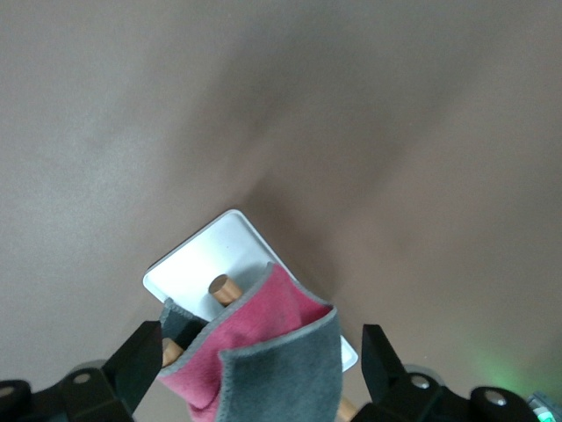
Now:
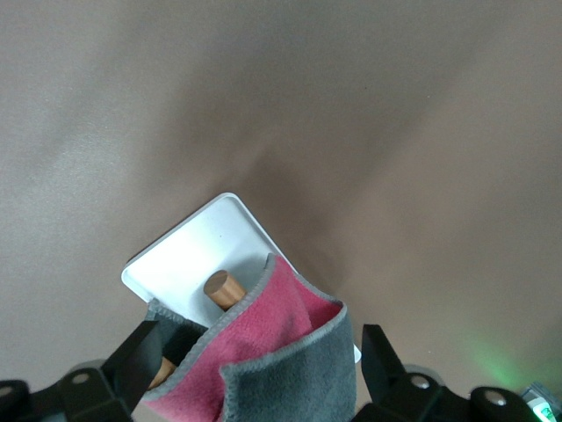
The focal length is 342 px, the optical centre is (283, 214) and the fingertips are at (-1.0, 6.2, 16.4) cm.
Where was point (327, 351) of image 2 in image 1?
[314, 345]
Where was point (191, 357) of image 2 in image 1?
[196, 343]
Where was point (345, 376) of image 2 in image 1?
[330, 368]
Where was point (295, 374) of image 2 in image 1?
[282, 362]
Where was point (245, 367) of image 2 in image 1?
[239, 352]
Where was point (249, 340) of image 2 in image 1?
[244, 331]
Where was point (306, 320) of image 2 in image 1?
[296, 318]
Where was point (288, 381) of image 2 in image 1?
[276, 367]
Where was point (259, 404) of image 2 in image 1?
[251, 383]
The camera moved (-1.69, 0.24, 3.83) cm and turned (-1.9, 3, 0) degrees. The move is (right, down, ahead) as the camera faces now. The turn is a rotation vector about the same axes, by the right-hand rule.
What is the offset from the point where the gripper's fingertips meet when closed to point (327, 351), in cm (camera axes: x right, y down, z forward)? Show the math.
In image 1: (314, 345)
Lens distortion: small
Without the rotation = (314, 345) rotated by (1.9, -3, 0) degrees = (296, 332)
Shift in x = 296 − 327 = -31 px
Pixels from centre = 296 − 283 = 13 px
Depth = (focal length × move right − pixels from centre × move ahead) / shift = (342 × (-1.69) − 13 × 3.83) / (-31) = (-577.98 − 49.79) / (-31) = -627.77 / (-31) = 20.3 cm
Right of the camera = (x − centre x) × depth / focal length = (327 − 283) × 20.3 / 342 = 2.6 cm
Down from the camera = (y − centre y) × depth / focal length = (351 − 214) × 20.3 / 342 = 8.1 cm
Offset = (right, down, depth) − fingertips = (2.6, 8.1, 20.3) − (-1.0, 6.2, 16.4) = (3.6, 1.9, 3.9) cm
Would closing now pinch that exact spot? no
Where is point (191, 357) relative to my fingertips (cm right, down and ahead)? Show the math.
In image 1: (196, 343)
Lens distortion: small
Without the rotation = (196, 343) rotated by (1.9, -3, 0) degrees = (178, 332)
Shift in y = 332 − 357 = -25 px
Pixels from centre = 332 − 214 = 118 px
Depth = (focal length × move down − pixels from centre × move ahead) / shift = (342 × 0.24 − 118 × 3.83) / (-25) = (82.08 − 451.94) / (-25) = -369.86 / (-25) = 14.8 cm
Right of the camera = (x − centre x) × depth / focal length = (191 − 283) × 14.8 / 342 = -4.0 cm
Down from the camera = (y − centre y) × depth / focal length = (357 − 214) × 14.8 / 342 = 6.2 cm
Offset = (right, down, depth) − fingertips = (-4.0, 6.2, 14.8) − (-1.0, 6.2, 16.4) = (-3.0, 0.0, -1.6) cm
Would closing now pinch that exact spot? maybe
